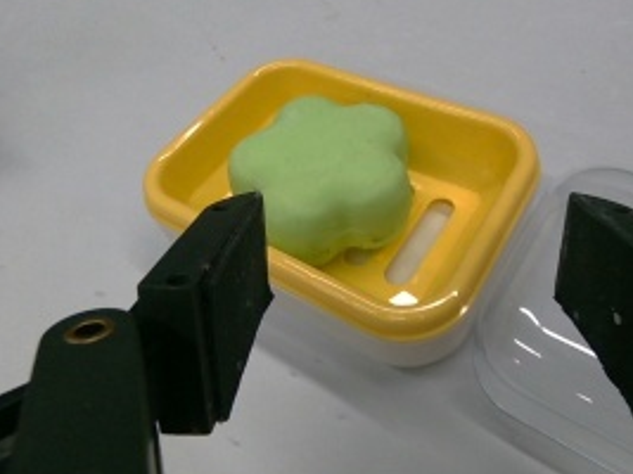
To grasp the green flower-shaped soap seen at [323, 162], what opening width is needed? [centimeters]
6.0 centimeters

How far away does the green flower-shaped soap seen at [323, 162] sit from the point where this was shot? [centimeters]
16.8 centimeters

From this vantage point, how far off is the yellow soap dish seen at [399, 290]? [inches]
7.0 inches

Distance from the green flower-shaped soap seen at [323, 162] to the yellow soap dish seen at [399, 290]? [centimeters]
5.1 centimeters

